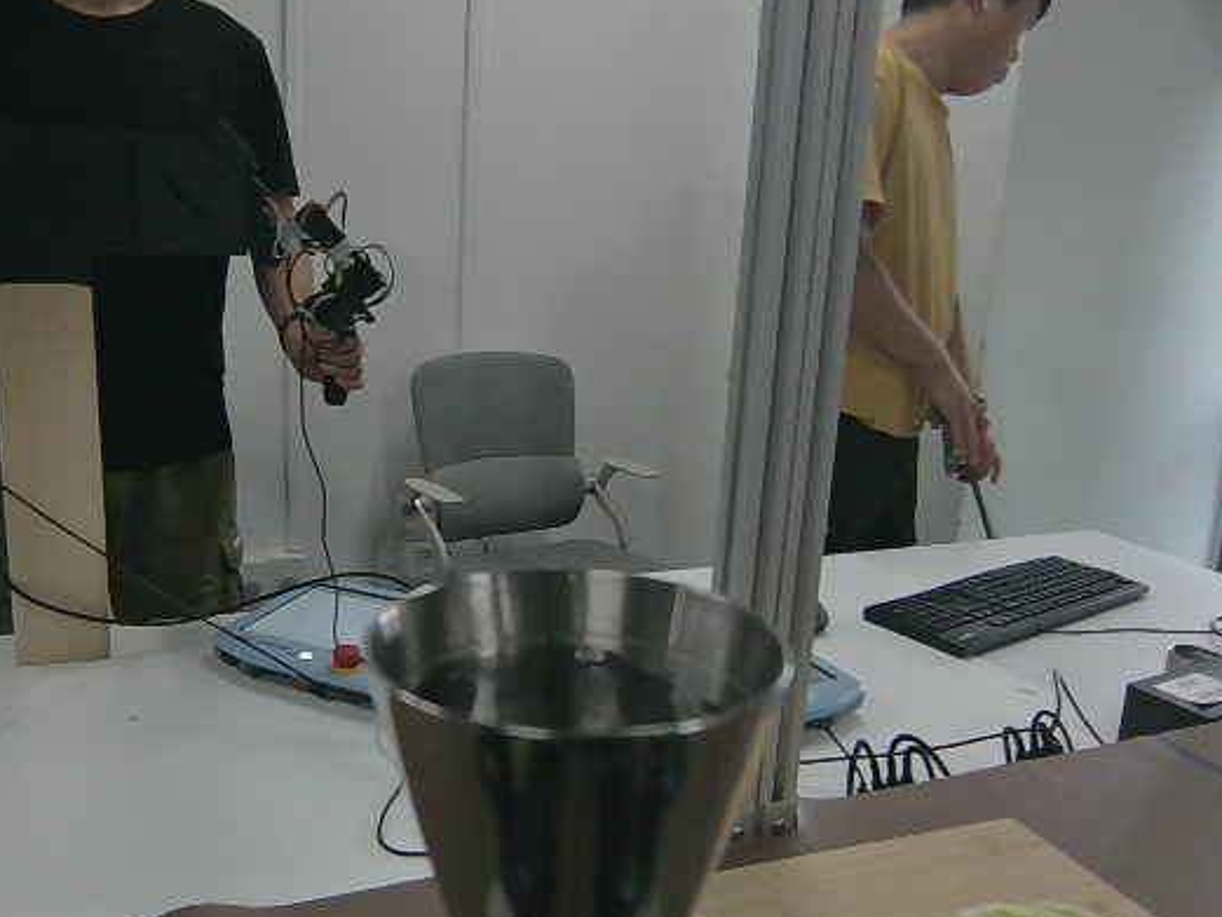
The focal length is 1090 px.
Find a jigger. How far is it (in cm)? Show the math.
Position in the image: (625, 772)
Edge pixels: (409, 788), (744, 788)
Size in the image = 744 - 409 = 335 px
Real size ≈ 6.3 cm
Depth = focal length · real size / size in the image = 1090 · 6.3 / 335 = 20.5 cm
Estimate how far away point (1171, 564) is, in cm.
163.9
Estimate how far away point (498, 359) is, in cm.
253.1
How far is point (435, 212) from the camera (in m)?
2.55
